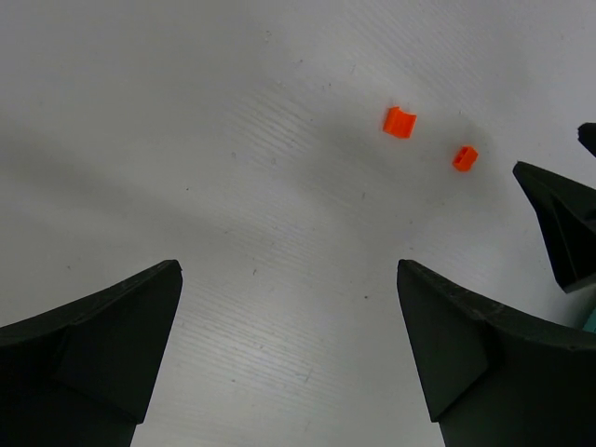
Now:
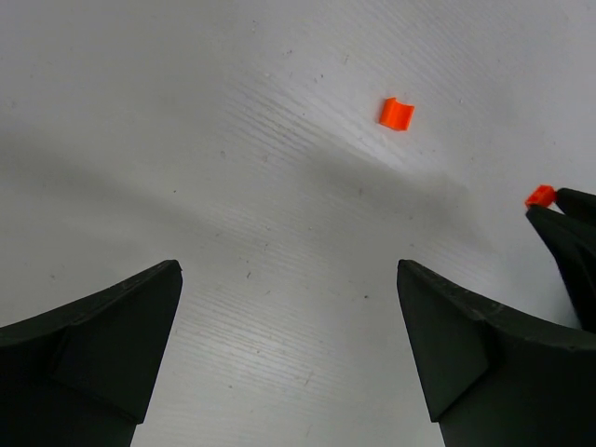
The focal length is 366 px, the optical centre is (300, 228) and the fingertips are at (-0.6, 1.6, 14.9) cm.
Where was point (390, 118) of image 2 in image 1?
[393, 126]
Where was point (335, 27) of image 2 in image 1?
[344, 39]
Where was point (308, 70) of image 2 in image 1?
[317, 79]
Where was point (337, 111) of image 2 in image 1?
[343, 118]
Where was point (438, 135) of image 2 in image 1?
[438, 143]
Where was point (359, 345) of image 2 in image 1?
[359, 343]
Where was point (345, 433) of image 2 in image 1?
[344, 429]
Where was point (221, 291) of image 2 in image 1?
[227, 287]
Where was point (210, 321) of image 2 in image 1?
[216, 316]
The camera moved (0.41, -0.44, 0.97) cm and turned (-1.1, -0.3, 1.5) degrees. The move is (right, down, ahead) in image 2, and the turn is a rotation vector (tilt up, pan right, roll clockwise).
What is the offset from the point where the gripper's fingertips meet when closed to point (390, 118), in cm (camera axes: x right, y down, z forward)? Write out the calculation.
Match in image 1: (393, 126)
Lens distortion: small
With the camera's turn undone = (393, 126) rotated by (1.1, 0.3, -1.5) degrees = (393, 116)
Parallax in x = 393 - 390 = 3 px, too small to triangulate
Estimated depth ≈ 22.6 cm
Right of the camera = (x - centre x) × depth / focal length = (390 - 300) × 22.6 / 366 = 5.6 cm
Down from the camera = (y - centre y) × depth / focal length = (118 - 228) × 22.6 / 366 = -6.8 cm
From the fingertips = (right, down, depth) - fingertips = (5.6, -6.8, 22.6) - (-0.6, 1.6, 14.9) = (6.2, -8.4, 7.7) cm
Between the fingers? no
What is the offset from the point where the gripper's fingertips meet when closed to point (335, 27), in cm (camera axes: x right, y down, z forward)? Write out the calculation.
Match in image 1: (344, 39)
Lens distortion: small
With the camera's turn undone = (344, 39) rotated by (1.1, 0.3, -1.5) degrees = (341, 29)
Parallax in x = 341 - 335 = 6 px, too small to triangulate
Estimated depth ≈ 20.8 cm
Right of the camera ≈ 2.0 cm
Down from the camera ≈ -11.6 cm
From the fingertips = (right, down, depth) - fingertips = (2.0, -11.6, 20.8) - (-0.6, 1.6, 14.9) = (2.6, -13.2, 5.9) cm
Between the fingers? no
